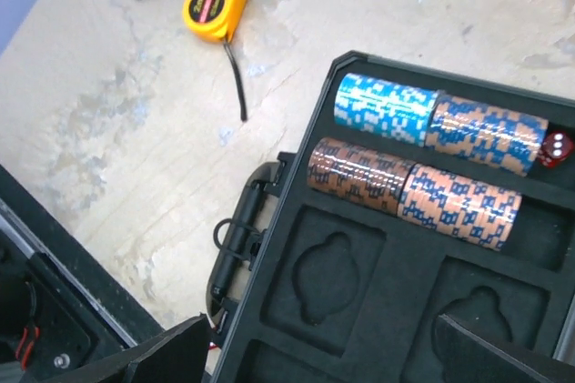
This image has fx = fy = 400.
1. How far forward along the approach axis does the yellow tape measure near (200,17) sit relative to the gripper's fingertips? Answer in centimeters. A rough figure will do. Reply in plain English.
Moving straight along its axis, the tool tip reaches the level of the yellow tape measure near (200,17) after 33 centimeters.
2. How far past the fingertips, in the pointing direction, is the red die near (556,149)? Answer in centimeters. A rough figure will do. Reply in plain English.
The approach depth from the fingertips to the red die near (556,149) is about 13 centimeters.
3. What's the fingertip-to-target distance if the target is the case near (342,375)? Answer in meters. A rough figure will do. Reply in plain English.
Measured at the fingertips, my distance to the case near (342,375) is 0.13 meters.
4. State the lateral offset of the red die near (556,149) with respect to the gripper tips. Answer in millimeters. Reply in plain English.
To be in line with the red die near (556,149), the fingertips should slide 151 millimeters to the right.
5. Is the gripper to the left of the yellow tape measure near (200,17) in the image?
no
